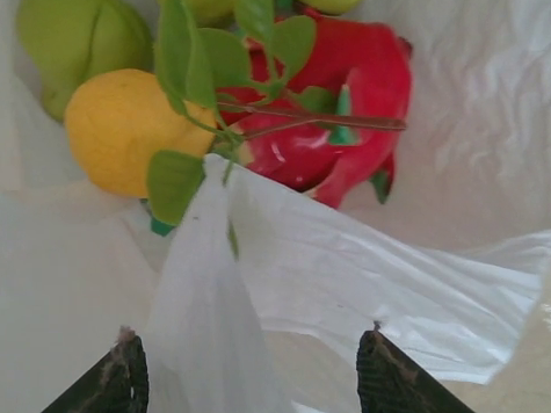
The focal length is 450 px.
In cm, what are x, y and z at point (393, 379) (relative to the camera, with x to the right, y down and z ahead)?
(2.0, 3.0, 7.9)

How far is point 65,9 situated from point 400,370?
224 millimetres

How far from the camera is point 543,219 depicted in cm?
26.4

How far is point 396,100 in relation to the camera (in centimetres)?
19.3

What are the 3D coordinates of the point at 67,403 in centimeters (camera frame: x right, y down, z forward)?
(-3.2, 3.0, 6.8)

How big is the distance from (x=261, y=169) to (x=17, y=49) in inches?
8.55

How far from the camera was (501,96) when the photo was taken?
0.843 ft

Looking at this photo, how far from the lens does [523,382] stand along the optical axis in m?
0.283

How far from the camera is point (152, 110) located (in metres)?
0.161

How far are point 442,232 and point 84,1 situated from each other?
9.19 inches

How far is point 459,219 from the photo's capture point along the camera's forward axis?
0.271 m

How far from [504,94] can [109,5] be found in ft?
0.712

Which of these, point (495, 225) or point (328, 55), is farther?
point (495, 225)

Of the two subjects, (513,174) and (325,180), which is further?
(513,174)

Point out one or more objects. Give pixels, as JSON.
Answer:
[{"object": "plastic bag", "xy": [341, 283]}]

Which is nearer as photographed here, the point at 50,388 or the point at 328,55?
the point at 328,55

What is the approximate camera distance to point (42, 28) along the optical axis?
217 millimetres

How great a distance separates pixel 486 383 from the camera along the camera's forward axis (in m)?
0.283
